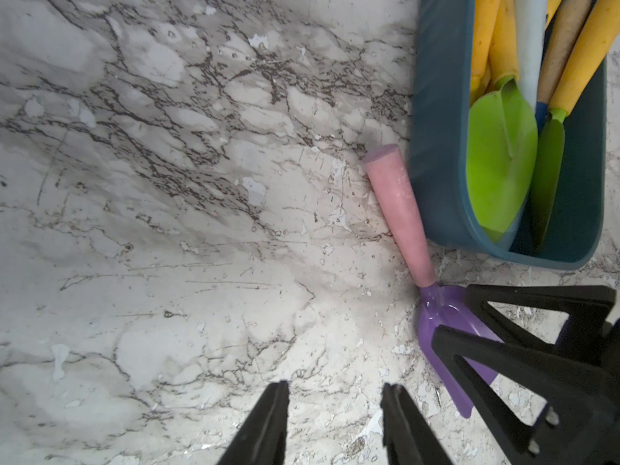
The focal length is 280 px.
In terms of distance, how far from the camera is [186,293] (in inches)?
6.46

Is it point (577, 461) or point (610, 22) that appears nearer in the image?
point (577, 461)

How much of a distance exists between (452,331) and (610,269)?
357 millimetres

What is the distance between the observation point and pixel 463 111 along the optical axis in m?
0.157

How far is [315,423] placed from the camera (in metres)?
0.186

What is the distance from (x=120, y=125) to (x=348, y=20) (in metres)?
0.166

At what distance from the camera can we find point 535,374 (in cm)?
11.2

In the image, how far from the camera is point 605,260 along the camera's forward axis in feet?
1.074

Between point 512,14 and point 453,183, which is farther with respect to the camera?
point 512,14

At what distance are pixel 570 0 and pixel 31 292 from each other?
1.359 feet

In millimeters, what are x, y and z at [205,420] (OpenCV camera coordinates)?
(-59, 101, 165)

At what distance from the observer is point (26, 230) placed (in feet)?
0.472

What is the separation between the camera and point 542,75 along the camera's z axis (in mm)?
231

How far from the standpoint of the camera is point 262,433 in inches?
2.80

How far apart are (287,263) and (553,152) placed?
22.4cm

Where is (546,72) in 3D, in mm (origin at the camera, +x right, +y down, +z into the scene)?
(205, -129, 228)

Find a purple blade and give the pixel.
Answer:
[430,324]
